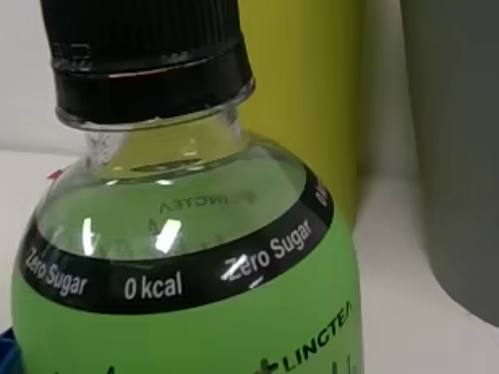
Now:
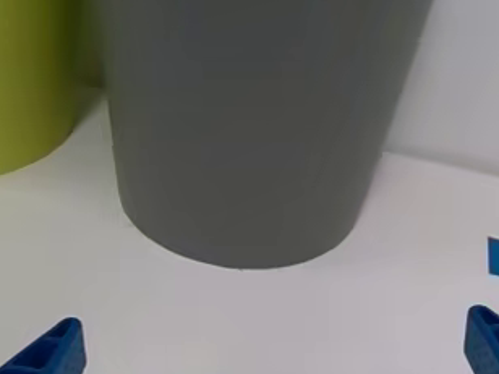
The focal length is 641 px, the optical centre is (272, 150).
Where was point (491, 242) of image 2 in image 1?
out of view
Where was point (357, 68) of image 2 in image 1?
out of view
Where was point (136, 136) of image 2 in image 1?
[484, 212]
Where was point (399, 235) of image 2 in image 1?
out of view
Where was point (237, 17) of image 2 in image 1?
out of view
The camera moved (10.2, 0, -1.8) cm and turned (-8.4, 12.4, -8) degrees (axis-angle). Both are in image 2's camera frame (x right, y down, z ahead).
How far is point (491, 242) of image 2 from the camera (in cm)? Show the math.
Same point in image 1: out of view, so can't triangulate
Depth: about 40.4 cm
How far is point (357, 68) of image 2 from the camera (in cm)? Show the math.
Same point in image 1: out of view, so can't triangulate
Depth: about 29.6 cm
